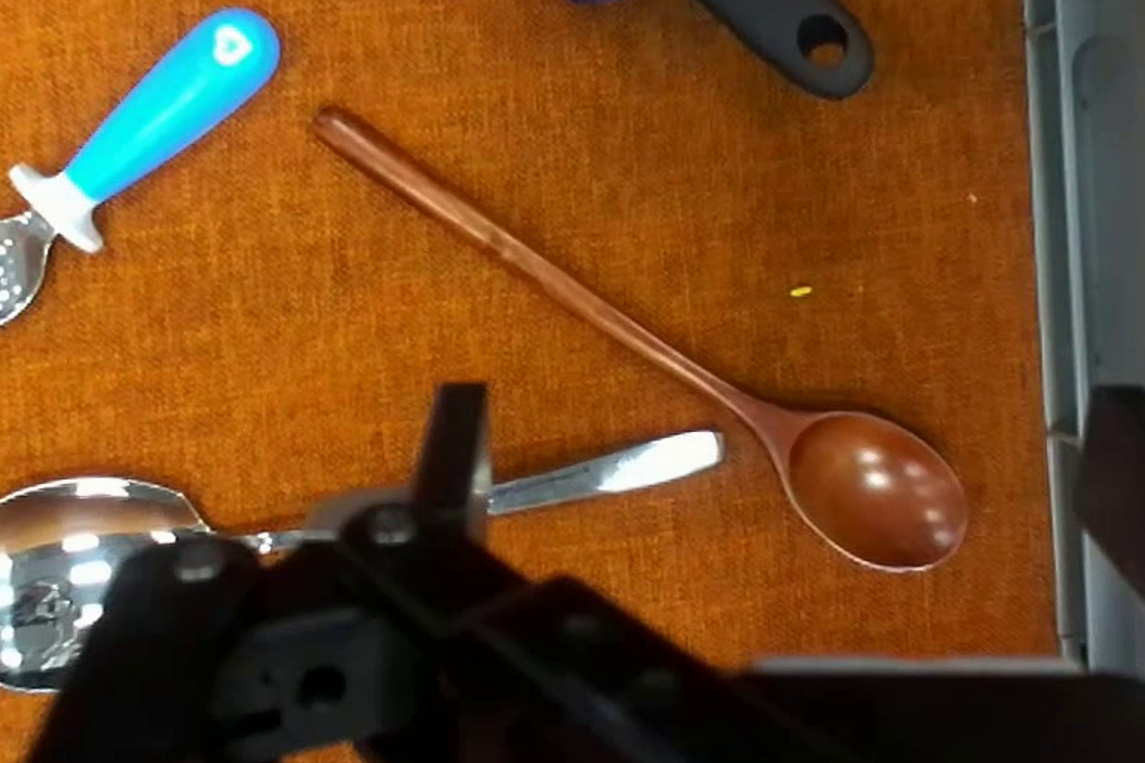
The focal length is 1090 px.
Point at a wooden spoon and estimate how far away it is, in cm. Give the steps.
Location: (876, 496)
Edge pixels: (314, 119), (957, 547)
Apparent size = sqrt((957 - 314)**2 + (547 - 119)**2) = 772 px
Real size ~ 23.2 cm
Depth = focal length * real size / apparent size = 1090 * 23.2 / 772 = 32.8 cm
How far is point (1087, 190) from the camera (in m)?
0.332
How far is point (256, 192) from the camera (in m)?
0.326
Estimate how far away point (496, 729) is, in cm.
9.5
